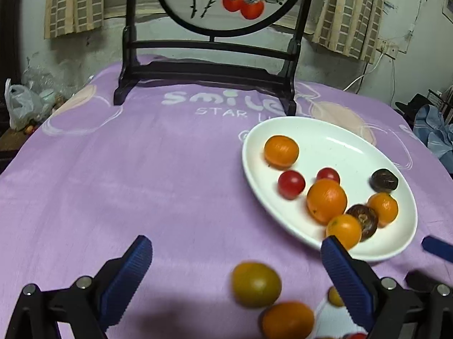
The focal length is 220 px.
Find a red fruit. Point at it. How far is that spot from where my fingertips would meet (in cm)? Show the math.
Where the fingertips would meet: pixel (235, 233), depth ≈ 13.1 cm
Red fruit: pixel (290, 182), depth ≈ 23.1 cm
Ahead = object depth - fingertip depth = 23.1 - 13.1 = 10.0 cm
Right of the fingertips ≈ 5.9 cm
Down from the fingertips ≈ -2.7 cm
Total distance = √(ahead² + right² + down²) = √(10.0² + 5.9² + (-2.7)²) = 11.9 cm
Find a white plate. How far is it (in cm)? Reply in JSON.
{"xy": [324, 144], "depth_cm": 33.7}
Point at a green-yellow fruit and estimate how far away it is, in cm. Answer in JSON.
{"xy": [256, 286], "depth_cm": 14.3}
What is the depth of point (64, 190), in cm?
19.4
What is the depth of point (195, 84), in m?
0.433
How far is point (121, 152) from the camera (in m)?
0.257
